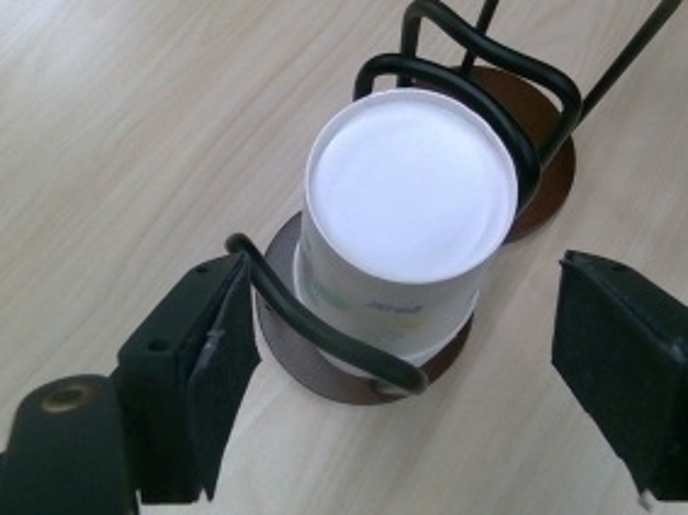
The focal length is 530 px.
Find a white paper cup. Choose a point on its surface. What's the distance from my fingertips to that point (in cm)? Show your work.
Where the fingertips would meet: at (400, 290), depth ≈ 11.4 cm
White paper cup: at (409, 176), depth ≈ 13.6 cm
Ahead = object depth − fingertip depth = 13.6 − 11.4 = 2.2 cm
Right of the fingertips ≈ 0.4 cm
Down from the fingertips ≈ -2.8 cm
Total distance = √(ahead² + right² + down²) = √(2.2² + 0.4² + (-2.8)²) = 3.6 cm
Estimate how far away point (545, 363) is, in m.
0.261
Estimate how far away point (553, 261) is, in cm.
27.8
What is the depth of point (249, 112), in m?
0.300
